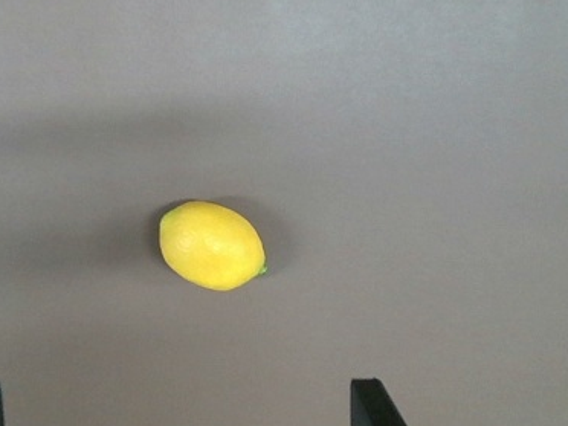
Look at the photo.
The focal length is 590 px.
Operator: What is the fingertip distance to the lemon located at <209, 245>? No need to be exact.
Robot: 0.27 m
